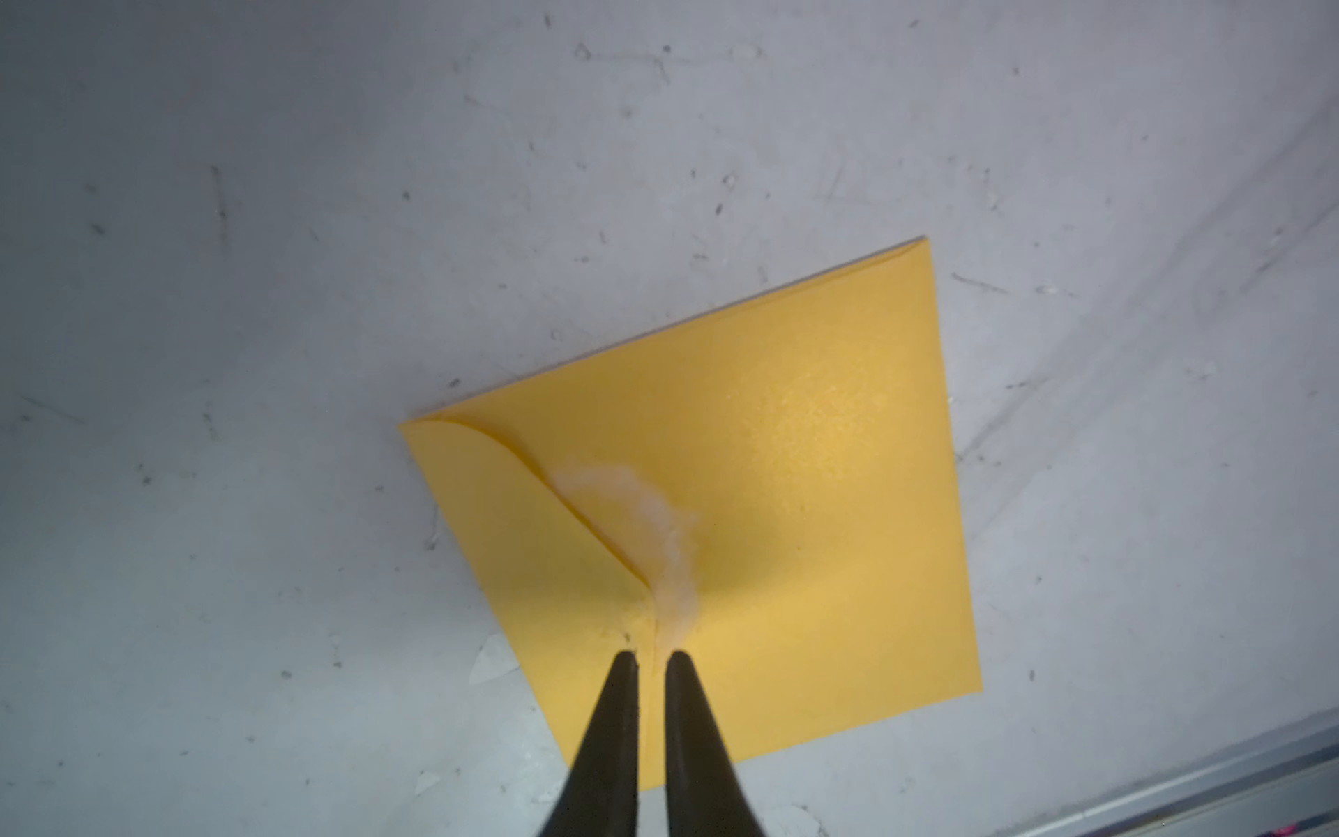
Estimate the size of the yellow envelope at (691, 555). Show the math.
Actual span ≈ 11.0 cm
Endpoints: (500, 623), (953, 464)
Apparent span = sqrt((953 - 500)^2 + (623 - 464)^2) = 480 px
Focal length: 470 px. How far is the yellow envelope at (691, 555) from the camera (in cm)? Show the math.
Distance from the camera = focal length * actual span / apparent span = 470 * 11.0 / 480 = 10.8 cm
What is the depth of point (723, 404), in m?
0.098
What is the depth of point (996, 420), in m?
0.102
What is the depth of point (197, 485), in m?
0.100
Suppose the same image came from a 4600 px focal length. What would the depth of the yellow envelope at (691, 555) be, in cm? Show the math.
Distance from the camera = focal length * actual span / apparent span = 4600 * 11.0 / 480 = 105.4 cm
